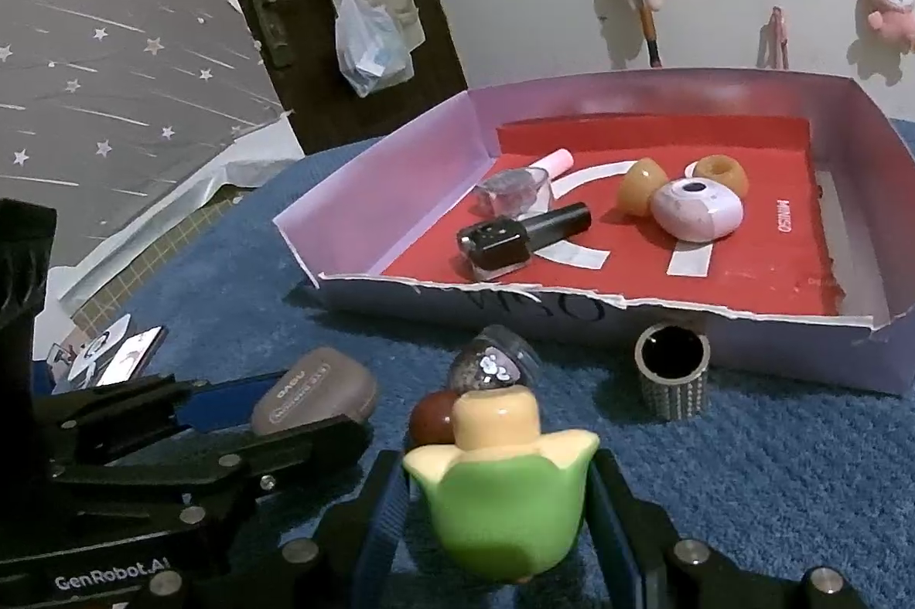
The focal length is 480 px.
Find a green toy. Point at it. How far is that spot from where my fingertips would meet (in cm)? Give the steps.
Where the fingertips would meet: pixel (496, 472), depth ≈ 12.9 cm
Green toy: pixel (507, 490), depth ≈ 10.0 cm
Forward = object depth − fingertip depth = 10.0 − 12.9 = -2.9 cm
Right of the fingertips ≈ 0.2 cm
Down from the fingertips ≈ -0.4 cm
Total distance = √(forward² + right² + down²) = √((-2.9)² + 0.2² + (-0.4)²) = 2.9 cm
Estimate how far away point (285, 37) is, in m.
0.86
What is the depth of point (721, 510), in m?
0.13
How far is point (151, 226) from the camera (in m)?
0.65
